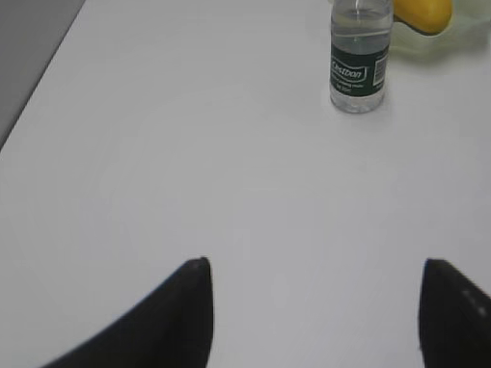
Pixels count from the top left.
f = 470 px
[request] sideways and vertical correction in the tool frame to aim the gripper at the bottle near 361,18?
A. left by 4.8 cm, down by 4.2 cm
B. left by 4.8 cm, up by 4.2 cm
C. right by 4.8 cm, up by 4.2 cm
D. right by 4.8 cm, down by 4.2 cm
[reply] C. right by 4.8 cm, up by 4.2 cm
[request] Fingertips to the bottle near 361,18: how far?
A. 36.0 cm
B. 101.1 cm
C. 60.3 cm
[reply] A. 36.0 cm
